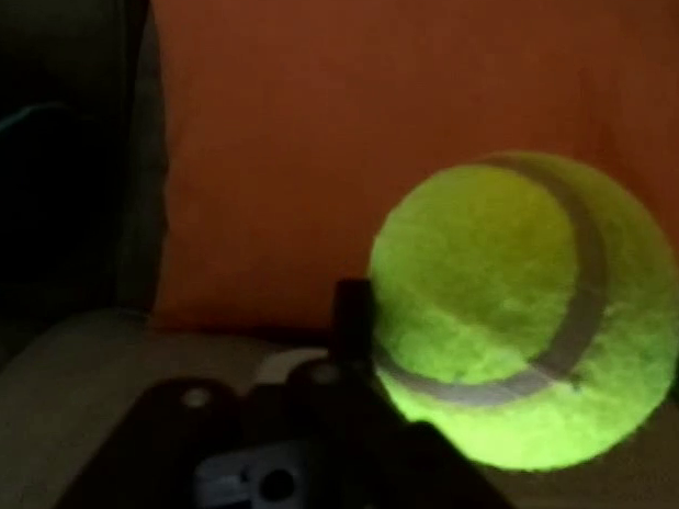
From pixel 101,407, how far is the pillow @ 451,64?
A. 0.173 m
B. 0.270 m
B
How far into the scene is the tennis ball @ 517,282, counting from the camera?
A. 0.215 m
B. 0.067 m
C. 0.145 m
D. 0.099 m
C
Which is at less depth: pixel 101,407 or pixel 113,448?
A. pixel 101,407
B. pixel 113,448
B
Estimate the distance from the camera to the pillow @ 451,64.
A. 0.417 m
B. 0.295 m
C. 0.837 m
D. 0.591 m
A
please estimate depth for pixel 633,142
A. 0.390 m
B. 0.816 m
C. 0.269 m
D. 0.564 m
A
